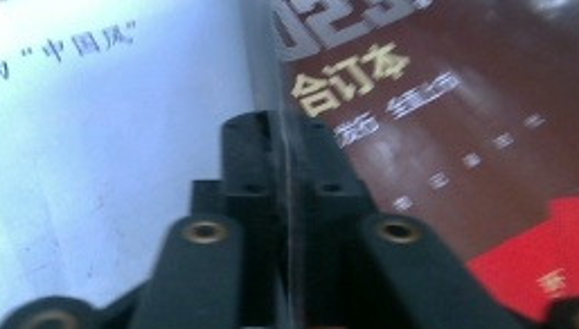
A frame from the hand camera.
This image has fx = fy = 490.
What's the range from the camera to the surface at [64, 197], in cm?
~11.8 cm
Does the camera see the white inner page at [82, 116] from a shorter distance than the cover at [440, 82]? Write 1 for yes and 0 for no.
1
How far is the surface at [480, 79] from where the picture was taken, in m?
~0.153 m
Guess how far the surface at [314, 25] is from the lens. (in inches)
~6.0 in
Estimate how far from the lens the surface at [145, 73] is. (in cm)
~13.0 cm
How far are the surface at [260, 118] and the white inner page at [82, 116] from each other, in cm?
~5.5 cm
